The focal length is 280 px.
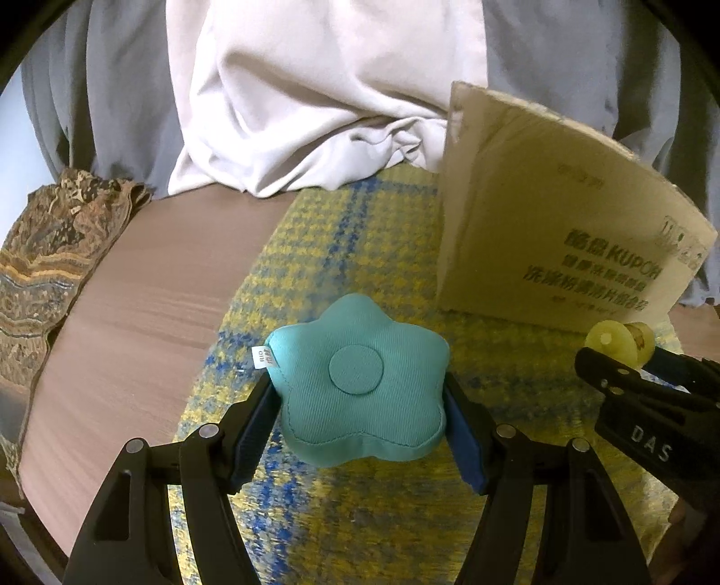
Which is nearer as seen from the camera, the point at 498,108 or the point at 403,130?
the point at 498,108

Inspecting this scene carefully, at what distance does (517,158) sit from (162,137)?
1.962ft

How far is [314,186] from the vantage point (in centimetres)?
33.9

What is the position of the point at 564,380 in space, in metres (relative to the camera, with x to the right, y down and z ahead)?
(0.155, 0.056, 0.160)

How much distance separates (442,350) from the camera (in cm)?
10.7

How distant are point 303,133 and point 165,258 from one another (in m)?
0.226

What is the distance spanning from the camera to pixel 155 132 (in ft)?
1.180

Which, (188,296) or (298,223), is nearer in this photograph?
(188,296)

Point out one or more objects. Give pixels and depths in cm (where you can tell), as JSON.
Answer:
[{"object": "patterned brown cloth", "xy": [50, 261]}, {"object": "wooden table", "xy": [149, 288], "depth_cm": 23.4}, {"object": "cup", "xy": [617, 342]}, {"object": "cardboard box", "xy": [554, 234], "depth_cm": 12.8}, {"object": "yellow-and-blue mat", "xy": [360, 239], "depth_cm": 26.3}, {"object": "teal star-shaped cushion", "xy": [360, 383], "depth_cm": 9.9}]

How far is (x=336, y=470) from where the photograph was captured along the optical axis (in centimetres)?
13.3

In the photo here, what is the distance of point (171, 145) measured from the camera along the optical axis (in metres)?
0.379

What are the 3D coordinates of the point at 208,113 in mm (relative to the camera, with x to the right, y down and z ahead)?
(-174, -224, 231)

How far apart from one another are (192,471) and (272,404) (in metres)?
0.046

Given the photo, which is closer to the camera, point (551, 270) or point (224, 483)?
point (224, 483)

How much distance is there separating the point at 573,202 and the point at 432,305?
128 millimetres

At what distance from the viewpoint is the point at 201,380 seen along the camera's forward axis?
167mm

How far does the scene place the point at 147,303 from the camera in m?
0.220

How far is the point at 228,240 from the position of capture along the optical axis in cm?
27.6
